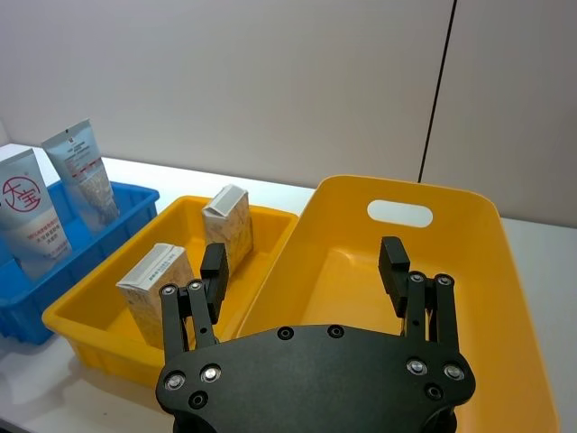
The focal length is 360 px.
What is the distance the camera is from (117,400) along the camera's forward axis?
0.34 m

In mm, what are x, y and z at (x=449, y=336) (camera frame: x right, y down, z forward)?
(63, 48, 138)

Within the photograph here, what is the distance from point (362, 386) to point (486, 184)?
556 mm

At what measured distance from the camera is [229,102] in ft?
2.11

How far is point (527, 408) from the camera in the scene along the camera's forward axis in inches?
9.44

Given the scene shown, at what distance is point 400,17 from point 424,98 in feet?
0.39

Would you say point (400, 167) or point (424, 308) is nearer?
point (424, 308)

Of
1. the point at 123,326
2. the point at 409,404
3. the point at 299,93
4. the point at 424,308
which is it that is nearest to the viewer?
the point at 409,404

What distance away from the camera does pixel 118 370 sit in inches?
13.49

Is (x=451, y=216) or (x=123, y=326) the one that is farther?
(x=451, y=216)

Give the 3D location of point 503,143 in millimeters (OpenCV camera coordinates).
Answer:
(317, -107, 522)

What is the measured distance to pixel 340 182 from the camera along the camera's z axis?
1.516 feet

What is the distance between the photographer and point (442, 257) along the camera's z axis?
18.74 inches

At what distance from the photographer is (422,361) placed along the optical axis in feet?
0.36

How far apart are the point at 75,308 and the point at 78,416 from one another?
0.10 meters

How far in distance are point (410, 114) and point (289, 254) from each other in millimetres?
326

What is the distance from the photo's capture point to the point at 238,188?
0.44 meters

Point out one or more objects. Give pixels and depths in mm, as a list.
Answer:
- whitish squeeze tube (86,170): 456 mm
- red logo (22,194): 369 mm
